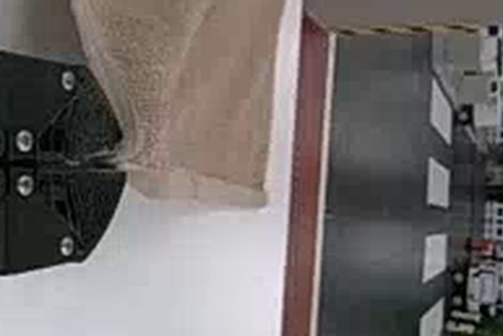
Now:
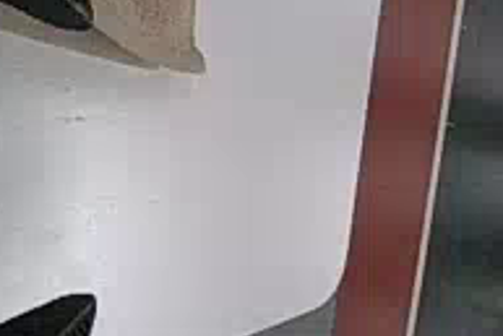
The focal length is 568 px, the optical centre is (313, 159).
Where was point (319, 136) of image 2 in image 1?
out of view
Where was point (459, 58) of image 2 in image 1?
[331, 152]
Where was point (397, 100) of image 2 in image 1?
hidden
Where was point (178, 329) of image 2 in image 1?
out of view
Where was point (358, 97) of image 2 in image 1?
out of view
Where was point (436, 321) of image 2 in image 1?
out of view
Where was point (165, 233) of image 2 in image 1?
out of view
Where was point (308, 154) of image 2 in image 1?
out of view
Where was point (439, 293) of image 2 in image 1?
out of view
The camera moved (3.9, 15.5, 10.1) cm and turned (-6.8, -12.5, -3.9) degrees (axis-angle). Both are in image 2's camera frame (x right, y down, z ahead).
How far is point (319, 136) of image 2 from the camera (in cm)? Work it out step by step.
Same point in image 1: out of view, so can't triangulate
Depth ≈ 41.2 cm
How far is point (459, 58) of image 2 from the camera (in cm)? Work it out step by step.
Same point in image 1: (331, 152)
Lens distortion: small
With the camera's turn undone = (331, 152) rotated by (6.8, 12.5, 3.9) degrees = (462, 88)
Shift in y = 88 - 58 = 30 px
Pixels from centre = 88 - 159 = -71 px
Depth = (focal length × move down - pixels from centre × move ahead) / shift = (568 × 15.5 - (-71) × 10.1) / 30 = (8804 - (-717.1)) / 30 = 9521.1 / 30 = 317.4 cm
